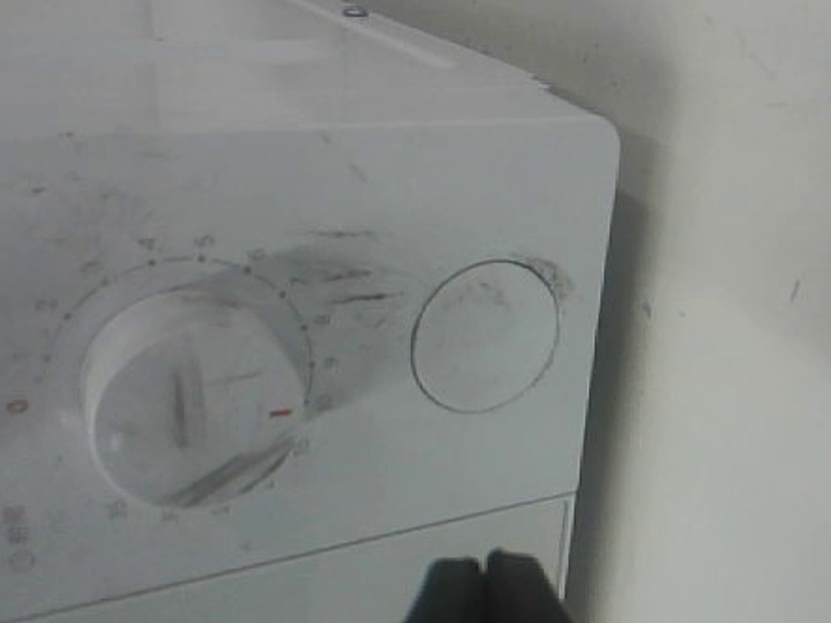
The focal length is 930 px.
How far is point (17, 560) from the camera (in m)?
0.18
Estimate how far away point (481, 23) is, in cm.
29.0
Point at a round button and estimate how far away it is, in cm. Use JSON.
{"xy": [483, 334], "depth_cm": 20.2}
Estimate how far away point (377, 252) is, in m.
0.18
